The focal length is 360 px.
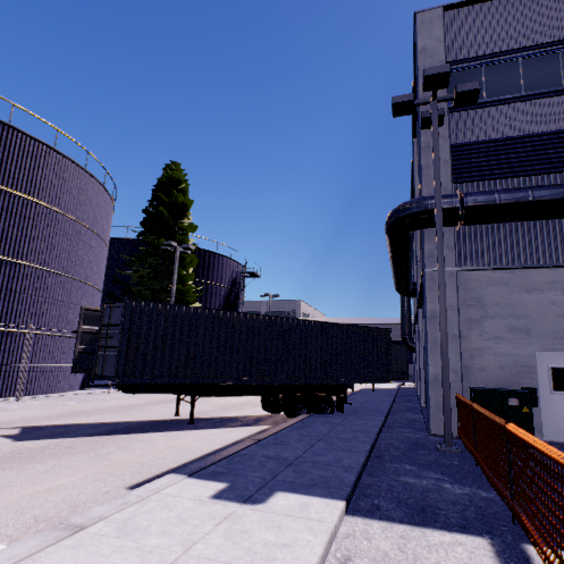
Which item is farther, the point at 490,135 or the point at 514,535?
the point at 490,135

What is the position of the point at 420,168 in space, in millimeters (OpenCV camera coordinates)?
(4779, -3883, 12498)

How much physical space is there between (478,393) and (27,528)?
31.5ft

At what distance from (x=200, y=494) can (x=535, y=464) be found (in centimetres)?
419

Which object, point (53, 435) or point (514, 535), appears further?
point (53, 435)

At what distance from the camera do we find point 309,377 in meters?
13.5

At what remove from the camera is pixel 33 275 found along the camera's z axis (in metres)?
17.7

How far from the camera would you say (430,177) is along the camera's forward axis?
12.3 metres

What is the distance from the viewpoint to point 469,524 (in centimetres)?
458

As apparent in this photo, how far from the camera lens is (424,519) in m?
4.72

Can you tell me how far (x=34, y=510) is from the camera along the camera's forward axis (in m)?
4.97

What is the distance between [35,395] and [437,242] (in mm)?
18874

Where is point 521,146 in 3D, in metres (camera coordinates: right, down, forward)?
(7.80, -4.37, 11.73)

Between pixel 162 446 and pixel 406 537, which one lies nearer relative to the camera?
pixel 406 537

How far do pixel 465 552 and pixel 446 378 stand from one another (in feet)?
18.7

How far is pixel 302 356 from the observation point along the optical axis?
44.5 feet

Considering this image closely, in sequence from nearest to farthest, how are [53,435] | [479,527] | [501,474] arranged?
[479,527], [501,474], [53,435]

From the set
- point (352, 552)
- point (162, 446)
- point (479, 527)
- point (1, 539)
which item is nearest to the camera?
point (352, 552)

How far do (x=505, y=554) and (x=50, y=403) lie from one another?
17.2m

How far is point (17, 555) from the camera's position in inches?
130

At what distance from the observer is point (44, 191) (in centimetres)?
1842

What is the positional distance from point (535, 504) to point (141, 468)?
6.45 m

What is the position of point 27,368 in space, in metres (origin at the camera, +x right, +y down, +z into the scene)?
(-11.85, 4.06, 17.17)
